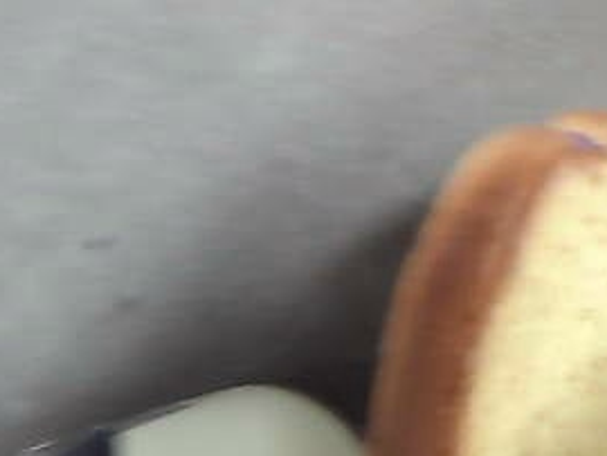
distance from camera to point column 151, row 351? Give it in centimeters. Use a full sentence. Point column 151, row 351 has a depth from the camera of 36cm.
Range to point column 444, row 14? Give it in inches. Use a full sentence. The depth of point column 444, row 14 is 12in.
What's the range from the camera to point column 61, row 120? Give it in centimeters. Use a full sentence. The distance from the camera to point column 61, row 120 is 38cm.
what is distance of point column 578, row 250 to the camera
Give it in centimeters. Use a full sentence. From where the picture was taken, point column 578, row 250 is about 17cm away.
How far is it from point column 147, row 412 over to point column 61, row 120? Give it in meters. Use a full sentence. Measured in 3D, the distance from point column 147, row 412 to point column 61, row 120 is 0.11m.
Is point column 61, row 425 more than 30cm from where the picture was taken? yes
